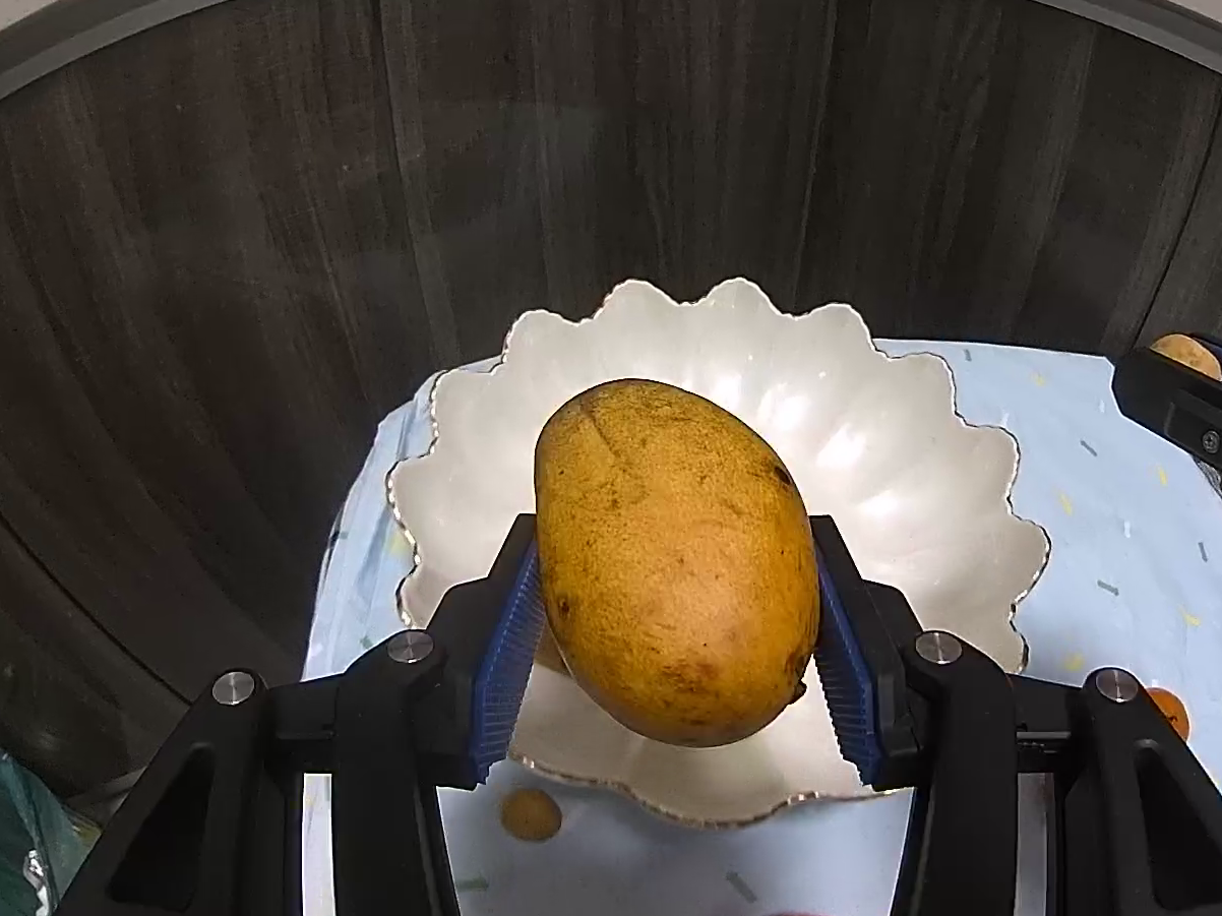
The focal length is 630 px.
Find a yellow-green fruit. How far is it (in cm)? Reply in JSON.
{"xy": [677, 557], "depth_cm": 8.8}
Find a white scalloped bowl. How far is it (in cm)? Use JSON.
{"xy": [869, 433], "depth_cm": 33.5}
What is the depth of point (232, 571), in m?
0.416
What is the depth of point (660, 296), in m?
0.354
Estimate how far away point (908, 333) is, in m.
0.641
